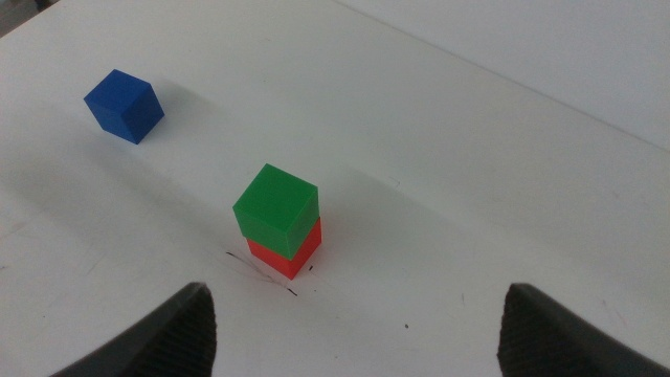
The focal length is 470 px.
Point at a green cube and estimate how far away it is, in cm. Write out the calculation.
Position in the image: (276, 204)
Edges: (244, 193), (311, 227)
Size in pixels = √((311 - 244)² + (227 - 193)²) = 75 px
True size ≈ 6.6 cm
Distance = focal length × true size / size in pixels = 470 × 6.6 / 75 = 41.4 cm
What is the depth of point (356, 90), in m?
0.598
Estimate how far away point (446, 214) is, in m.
0.492
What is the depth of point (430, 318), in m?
0.429
